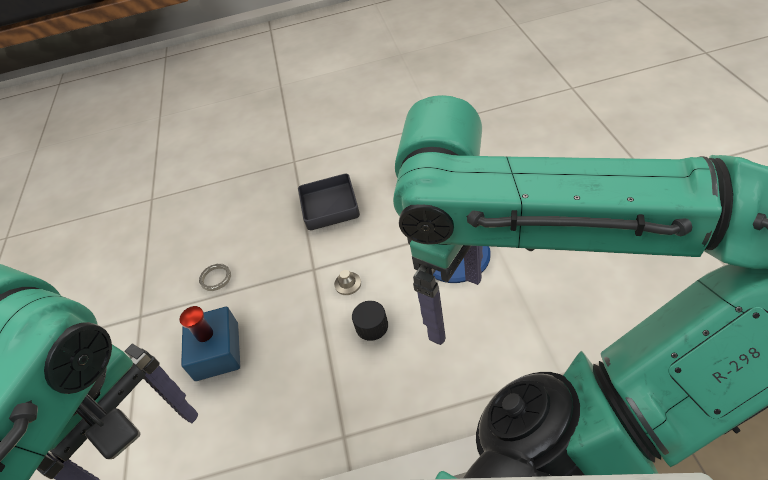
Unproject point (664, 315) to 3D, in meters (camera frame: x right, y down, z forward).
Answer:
(0.209, 0.056, 0.409)

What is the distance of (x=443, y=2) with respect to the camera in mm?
1491

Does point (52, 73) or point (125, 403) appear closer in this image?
point (125, 403)

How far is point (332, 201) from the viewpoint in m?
1.030

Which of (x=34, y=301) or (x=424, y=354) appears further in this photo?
(x=424, y=354)

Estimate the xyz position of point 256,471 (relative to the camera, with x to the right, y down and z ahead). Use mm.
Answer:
(-166, 302, 716)

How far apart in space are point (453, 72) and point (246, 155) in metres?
0.505

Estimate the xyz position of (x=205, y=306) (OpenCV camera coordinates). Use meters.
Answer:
(-0.297, 0.110, 0.912)

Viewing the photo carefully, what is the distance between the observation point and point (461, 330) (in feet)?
2.653

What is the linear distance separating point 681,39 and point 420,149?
42.43 inches

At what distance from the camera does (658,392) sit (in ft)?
1.246

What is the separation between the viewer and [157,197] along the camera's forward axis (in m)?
1.120

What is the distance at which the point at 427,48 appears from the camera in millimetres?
1346

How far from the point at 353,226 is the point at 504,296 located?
0.300 metres

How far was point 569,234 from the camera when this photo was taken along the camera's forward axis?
38.4cm

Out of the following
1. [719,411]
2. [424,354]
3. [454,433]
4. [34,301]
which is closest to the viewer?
[34,301]

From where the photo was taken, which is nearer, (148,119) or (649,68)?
(649,68)

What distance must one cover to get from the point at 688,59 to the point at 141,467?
1.262 meters

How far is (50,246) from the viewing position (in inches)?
42.12

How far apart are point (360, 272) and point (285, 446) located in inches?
11.77

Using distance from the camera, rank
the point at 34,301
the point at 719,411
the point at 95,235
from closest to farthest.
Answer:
the point at 34,301 < the point at 719,411 < the point at 95,235

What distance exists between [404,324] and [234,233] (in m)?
0.386

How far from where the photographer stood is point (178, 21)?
5.557 feet
